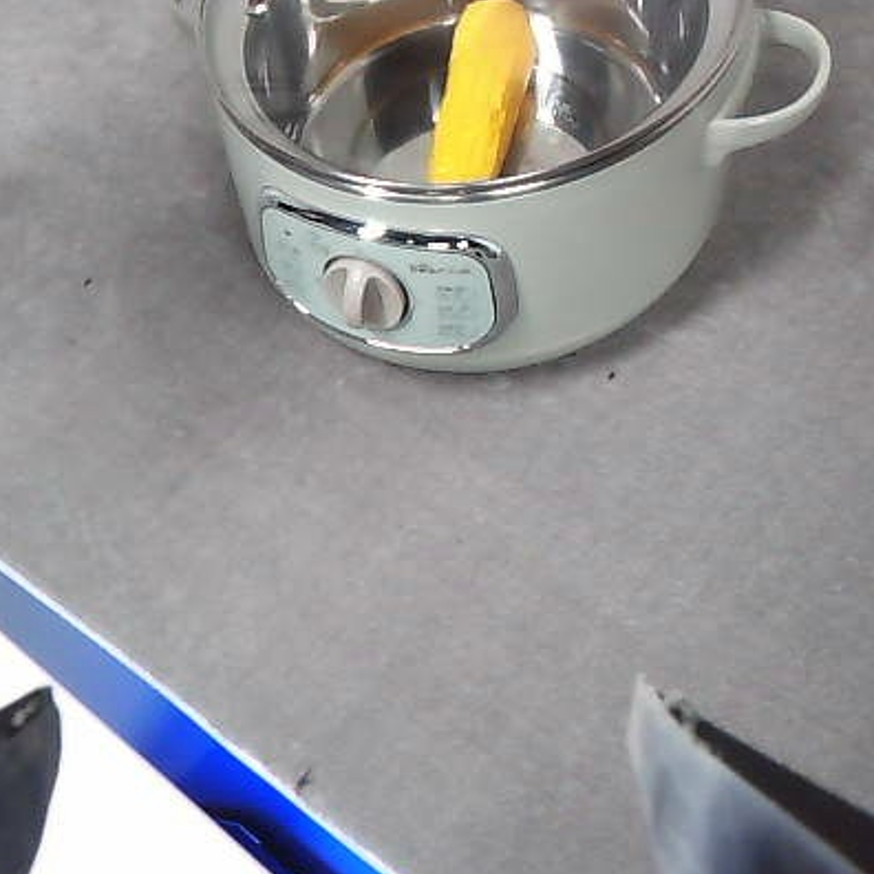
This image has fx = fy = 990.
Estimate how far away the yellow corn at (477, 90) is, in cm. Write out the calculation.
Physical span ≈ 4.0 cm
Endpoints: (446, 84), (524, 99)
Span in the image = √((524 − 446)² + (99 − 84)²) = 79 px
Depth = focal length × physical span / span in the image = 990 × 4.0 / 79 = 50.1 cm
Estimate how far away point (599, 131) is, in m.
0.518
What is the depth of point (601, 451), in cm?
48.0
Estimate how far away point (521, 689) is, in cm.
43.5
